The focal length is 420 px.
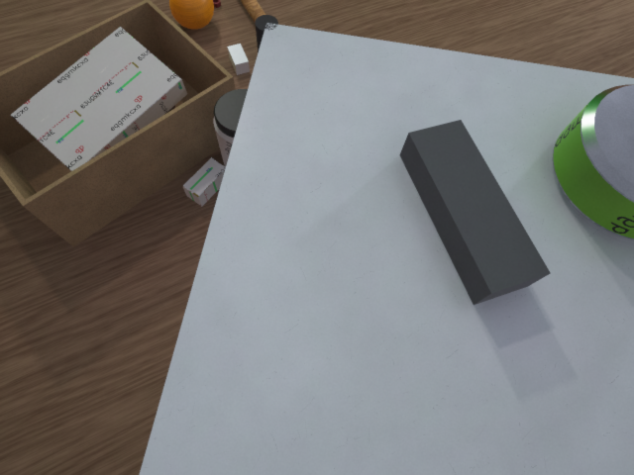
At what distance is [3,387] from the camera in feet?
1.651

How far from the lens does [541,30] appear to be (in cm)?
81.3

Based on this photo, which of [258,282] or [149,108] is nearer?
[258,282]

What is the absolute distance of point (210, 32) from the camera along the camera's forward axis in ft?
2.501

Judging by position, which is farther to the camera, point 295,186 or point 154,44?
point 154,44

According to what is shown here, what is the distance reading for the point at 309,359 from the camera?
0.638 feet

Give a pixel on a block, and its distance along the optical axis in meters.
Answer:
(471, 213), 0.207 meters

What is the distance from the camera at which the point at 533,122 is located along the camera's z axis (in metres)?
0.260

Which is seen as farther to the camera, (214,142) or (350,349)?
(214,142)

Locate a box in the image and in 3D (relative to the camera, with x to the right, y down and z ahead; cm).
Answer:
(101, 100), at (-28.0, -17.8, 54.2)

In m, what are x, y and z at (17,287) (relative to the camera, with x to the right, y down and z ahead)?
(-0.397, 0.066, 0.553)

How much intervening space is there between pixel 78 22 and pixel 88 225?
43.2cm

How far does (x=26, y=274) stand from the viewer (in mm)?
561

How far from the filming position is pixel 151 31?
65.3 centimetres

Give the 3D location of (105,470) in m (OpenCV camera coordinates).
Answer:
(-0.240, 0.265, 0.474)

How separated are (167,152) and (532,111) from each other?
18.47 inches

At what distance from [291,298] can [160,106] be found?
457 mm

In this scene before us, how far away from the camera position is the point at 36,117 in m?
0.530

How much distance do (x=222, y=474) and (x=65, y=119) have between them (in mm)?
520
